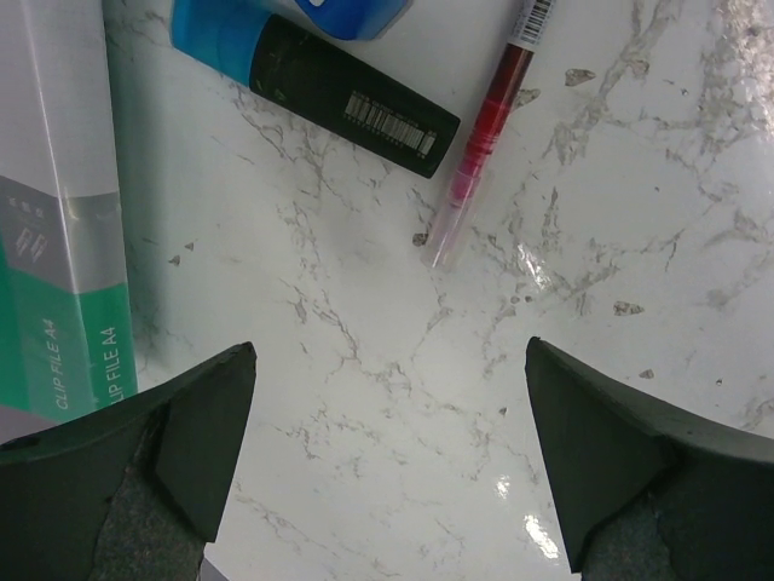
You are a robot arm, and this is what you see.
Estimate depth: the red pen. Tell me briefly. -> Roughly 18 centimeters from the viewpoint.
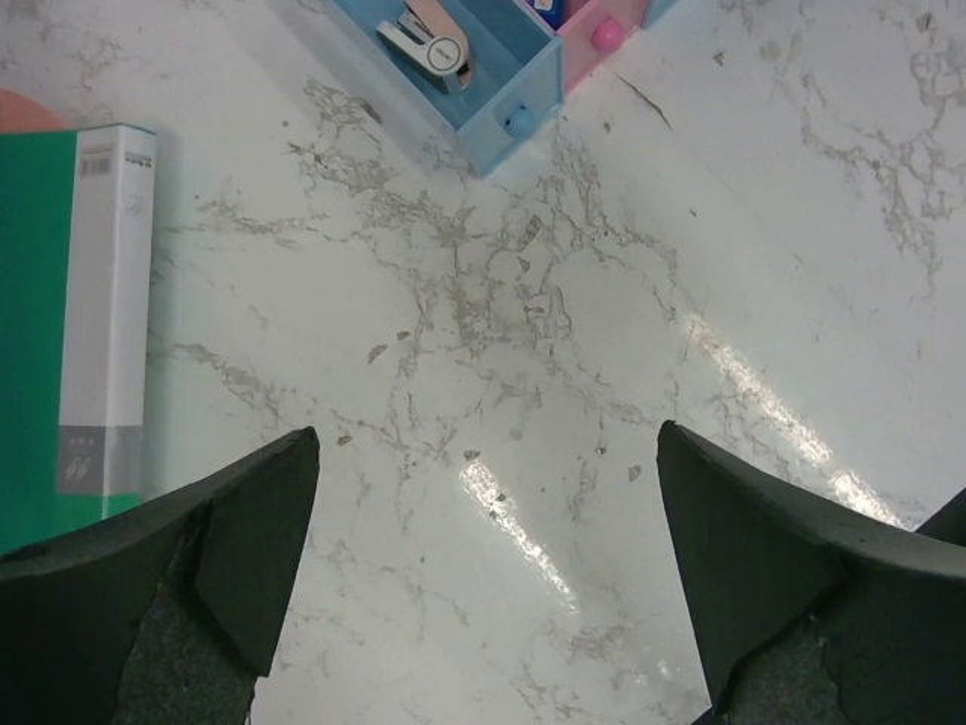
Estimate depth: the bare marble. Tell me briefly. -> Roughly 38 centimeters from the viewpoint.
